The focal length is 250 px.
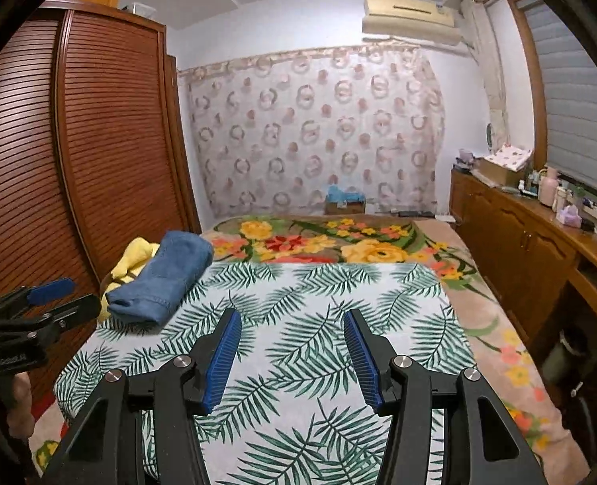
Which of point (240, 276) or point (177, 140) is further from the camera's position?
point (177, 140)

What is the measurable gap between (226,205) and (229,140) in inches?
25.16

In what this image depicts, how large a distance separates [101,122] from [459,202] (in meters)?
2.493

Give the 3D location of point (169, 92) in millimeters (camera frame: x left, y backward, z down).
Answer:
(718, -1089, -858)

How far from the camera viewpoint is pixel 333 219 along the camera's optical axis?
5.120ft

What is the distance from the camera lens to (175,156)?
123.6 cm

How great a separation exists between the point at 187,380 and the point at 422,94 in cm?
238.4

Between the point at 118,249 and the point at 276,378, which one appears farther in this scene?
the point at 118,249

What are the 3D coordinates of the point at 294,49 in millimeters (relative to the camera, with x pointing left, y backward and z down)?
(19, -1678, -1659)

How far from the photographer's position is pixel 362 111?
187.3 centimetres

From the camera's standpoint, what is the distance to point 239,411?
26.8cm

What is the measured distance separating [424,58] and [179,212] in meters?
2.322

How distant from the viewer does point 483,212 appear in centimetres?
148.0

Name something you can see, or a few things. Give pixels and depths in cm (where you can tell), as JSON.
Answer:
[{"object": "floral blanket", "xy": [334, 239], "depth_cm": 129.9}, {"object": "slatted wooden wardrobe", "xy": [75, 160]}, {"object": "wooden sideboard", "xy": [525, 239]}]

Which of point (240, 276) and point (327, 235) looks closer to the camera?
point (240, 276)

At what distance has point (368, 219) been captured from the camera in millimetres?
1538

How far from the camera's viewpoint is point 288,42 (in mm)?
1649

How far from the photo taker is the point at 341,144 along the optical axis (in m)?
2.031
